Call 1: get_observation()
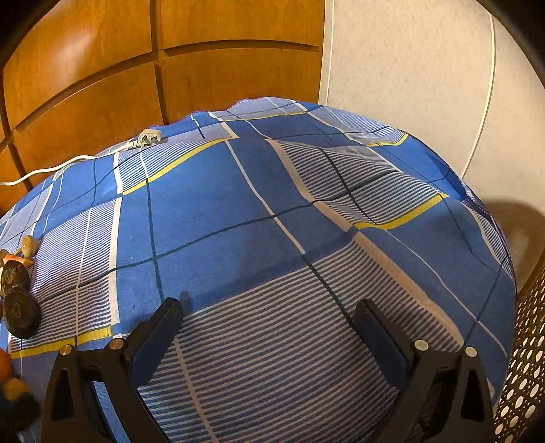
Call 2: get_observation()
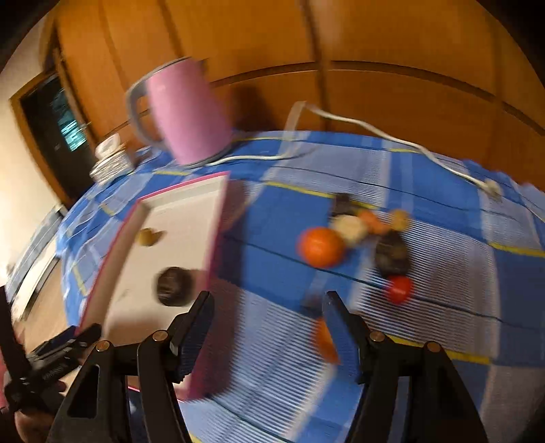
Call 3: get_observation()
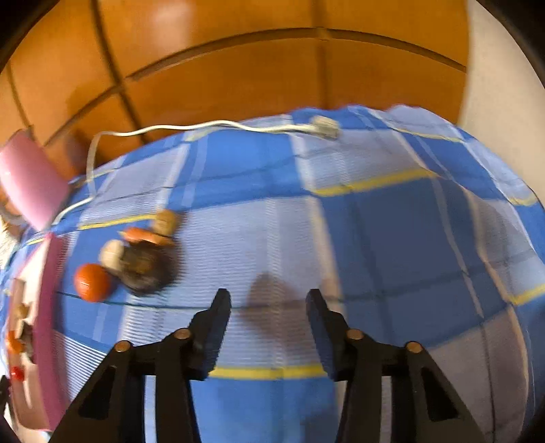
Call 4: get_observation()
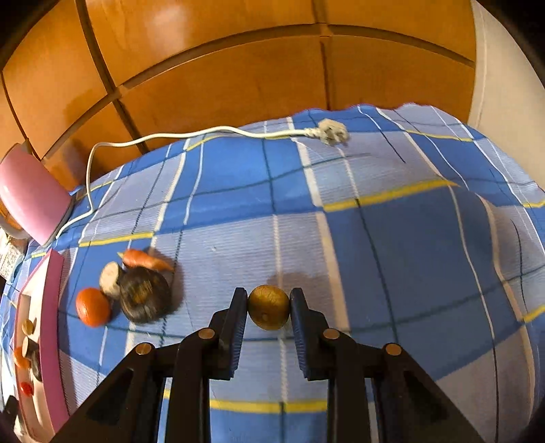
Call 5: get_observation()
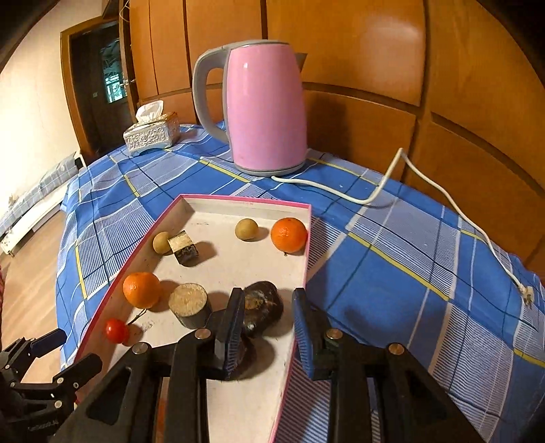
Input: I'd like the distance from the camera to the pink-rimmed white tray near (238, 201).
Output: 10.6 in, roughly.
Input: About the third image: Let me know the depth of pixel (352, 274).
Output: The depth is 5.7 in.
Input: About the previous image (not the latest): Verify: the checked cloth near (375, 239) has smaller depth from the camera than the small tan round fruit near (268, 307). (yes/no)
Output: no
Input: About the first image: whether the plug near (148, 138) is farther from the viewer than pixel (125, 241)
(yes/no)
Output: yes
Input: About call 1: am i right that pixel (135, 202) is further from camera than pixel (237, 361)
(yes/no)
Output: yes
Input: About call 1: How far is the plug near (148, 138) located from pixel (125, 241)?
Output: Straight line: 7.7 in.
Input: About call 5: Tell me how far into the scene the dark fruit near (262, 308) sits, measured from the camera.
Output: The depth is 6.1 in.
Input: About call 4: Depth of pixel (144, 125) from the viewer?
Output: 12.5 in, roughly.
